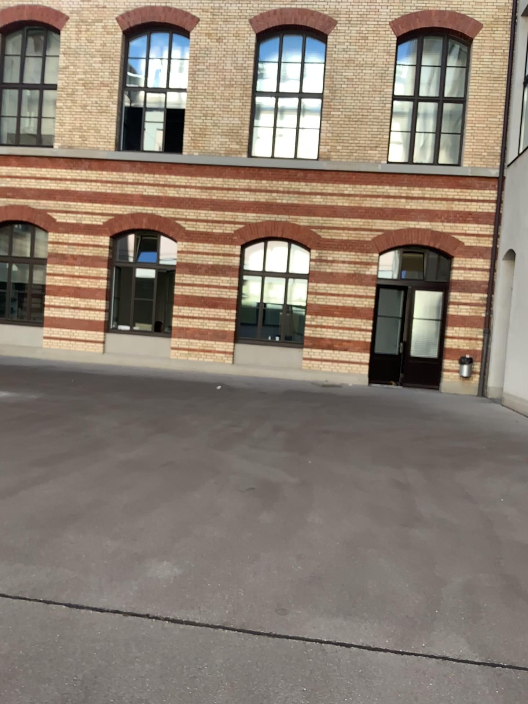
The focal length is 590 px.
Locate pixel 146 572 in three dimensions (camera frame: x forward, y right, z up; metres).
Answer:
(3.01, -0.61, -1.13)

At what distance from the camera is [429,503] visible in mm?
4668

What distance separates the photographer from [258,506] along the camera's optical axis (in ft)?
14.1

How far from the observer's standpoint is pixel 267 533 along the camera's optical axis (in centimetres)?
373

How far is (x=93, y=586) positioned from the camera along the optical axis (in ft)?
9.20

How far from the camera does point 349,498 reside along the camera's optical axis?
464 centimetres

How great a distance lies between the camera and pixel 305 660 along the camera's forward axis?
2.34m

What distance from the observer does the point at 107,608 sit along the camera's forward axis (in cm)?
259

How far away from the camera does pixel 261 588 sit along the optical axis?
2.93 m

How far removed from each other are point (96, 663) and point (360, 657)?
1031 millimetres

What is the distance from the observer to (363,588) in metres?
3.01

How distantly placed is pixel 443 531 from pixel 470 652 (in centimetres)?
162

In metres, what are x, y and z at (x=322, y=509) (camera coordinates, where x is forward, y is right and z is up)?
(4.33, 0.42, -1.16)

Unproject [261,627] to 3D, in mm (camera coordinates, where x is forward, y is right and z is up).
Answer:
(2553, -17, -1197)
